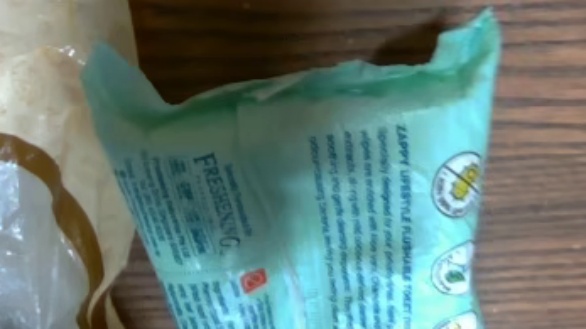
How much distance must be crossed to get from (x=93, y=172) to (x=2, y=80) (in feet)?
0.083

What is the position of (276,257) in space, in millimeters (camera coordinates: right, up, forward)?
(-3, -20, 115)

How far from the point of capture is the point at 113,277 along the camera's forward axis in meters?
0.136

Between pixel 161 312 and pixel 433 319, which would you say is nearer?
pixel 433 319

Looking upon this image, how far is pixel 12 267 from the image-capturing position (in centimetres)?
12.7

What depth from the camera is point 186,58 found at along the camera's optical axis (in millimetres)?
126

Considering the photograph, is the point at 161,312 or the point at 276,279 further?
the point at 161,312

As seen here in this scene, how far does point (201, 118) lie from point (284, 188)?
2.1 centimetres

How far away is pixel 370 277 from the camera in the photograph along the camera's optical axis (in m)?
0.114

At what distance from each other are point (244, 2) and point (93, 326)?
0.277ft

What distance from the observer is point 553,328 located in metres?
0.151

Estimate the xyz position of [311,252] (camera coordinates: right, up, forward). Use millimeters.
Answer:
(4, -18, 113)

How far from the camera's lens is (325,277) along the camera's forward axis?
4.53 inches

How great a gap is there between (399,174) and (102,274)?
7.4 cm

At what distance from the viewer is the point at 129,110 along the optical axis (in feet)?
0.359

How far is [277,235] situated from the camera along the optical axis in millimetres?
113

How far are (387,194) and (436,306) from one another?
0.029 m

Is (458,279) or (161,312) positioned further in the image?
(161,312)

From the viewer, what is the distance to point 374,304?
0.381 feet

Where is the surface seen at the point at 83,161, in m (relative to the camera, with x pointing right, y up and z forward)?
(-0.045, 0.001, 0.122)

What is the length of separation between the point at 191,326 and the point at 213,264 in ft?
0.057
